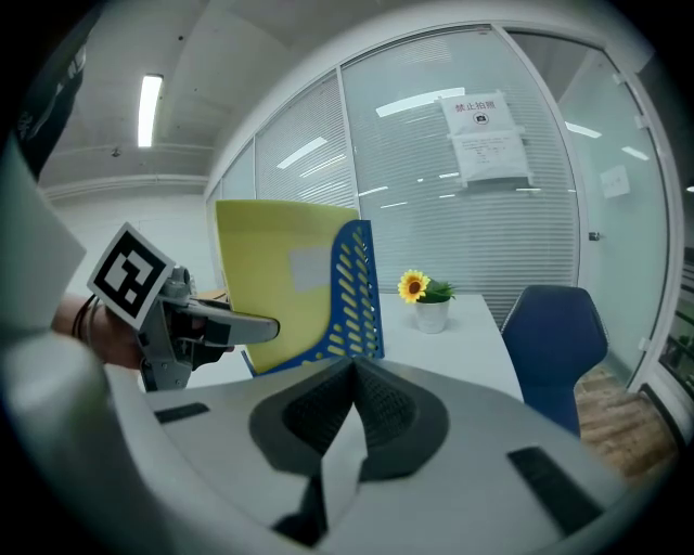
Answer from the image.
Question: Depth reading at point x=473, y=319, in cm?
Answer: around 43.7 cm

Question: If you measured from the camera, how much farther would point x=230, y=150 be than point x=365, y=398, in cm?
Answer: around 150.6 cm

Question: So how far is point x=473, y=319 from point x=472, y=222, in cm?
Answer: around 42.7 cm

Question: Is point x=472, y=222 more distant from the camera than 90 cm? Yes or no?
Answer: no

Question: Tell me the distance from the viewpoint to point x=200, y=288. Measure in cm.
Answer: around 237.0 cm

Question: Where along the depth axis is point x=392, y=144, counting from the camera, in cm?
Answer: around 68.8 cm

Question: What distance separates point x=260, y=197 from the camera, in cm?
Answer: around 134.3 cm

